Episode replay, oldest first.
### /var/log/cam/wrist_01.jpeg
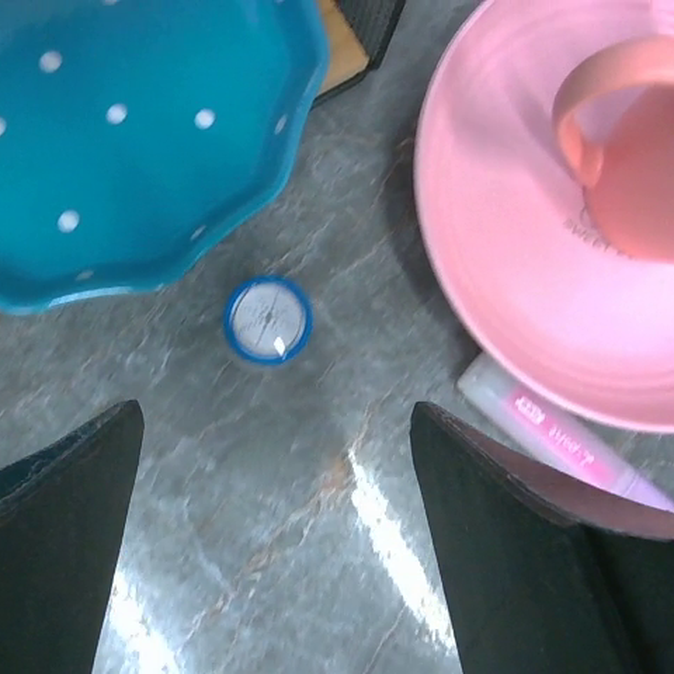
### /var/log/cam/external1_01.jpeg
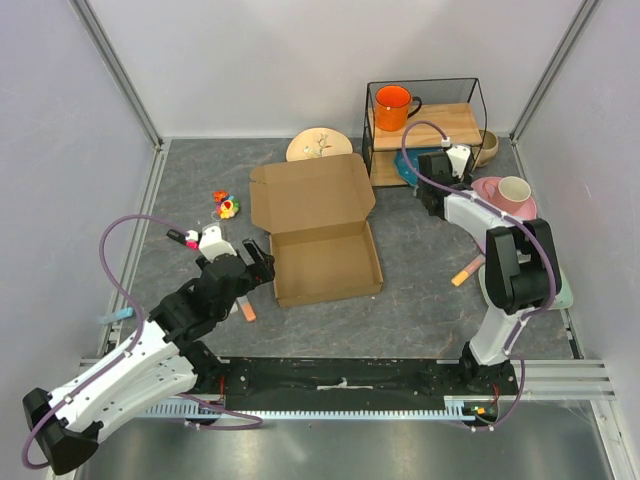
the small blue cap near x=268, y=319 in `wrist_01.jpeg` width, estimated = 3 centimetres
